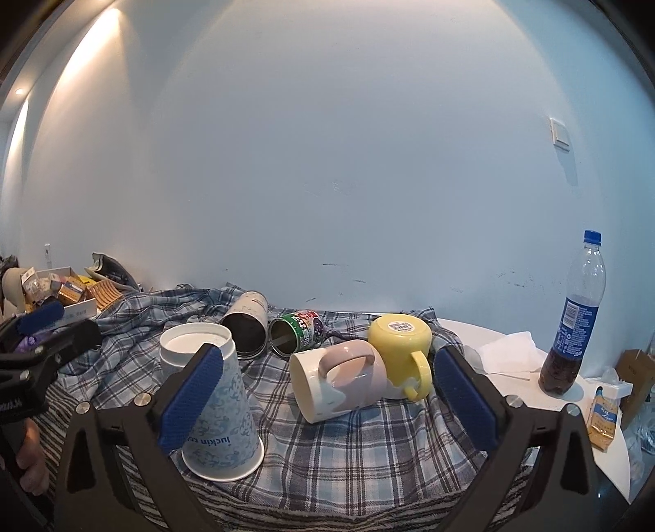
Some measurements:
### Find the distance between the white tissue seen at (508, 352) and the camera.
Around 36.6cm.

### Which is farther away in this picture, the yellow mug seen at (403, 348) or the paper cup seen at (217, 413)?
The farther one is the yellow mug.

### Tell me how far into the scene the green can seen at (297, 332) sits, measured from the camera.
Approximately 37.4cm.

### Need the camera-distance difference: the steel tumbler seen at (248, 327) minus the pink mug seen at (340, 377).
17.0cm more distance.

